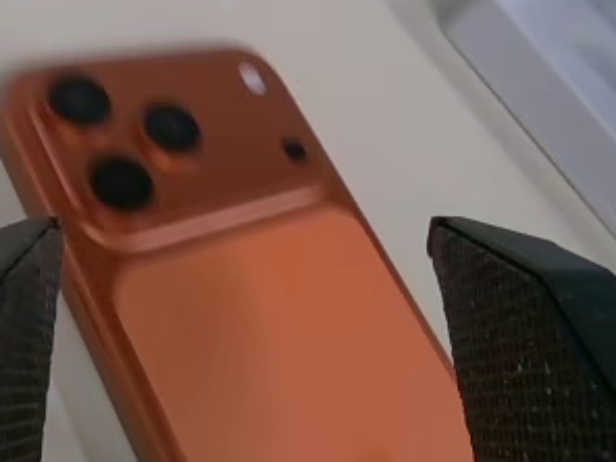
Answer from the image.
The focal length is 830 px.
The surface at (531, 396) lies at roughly 83 mm from the camera.
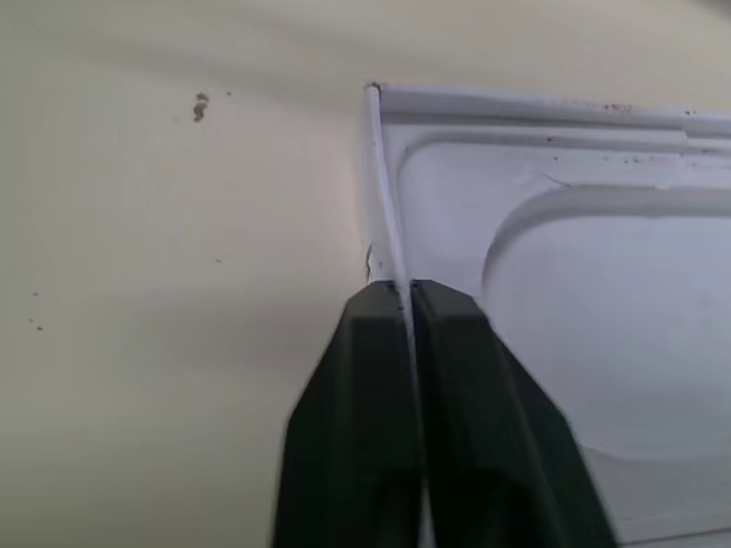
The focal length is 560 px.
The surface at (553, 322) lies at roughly 115 mm from the camera.
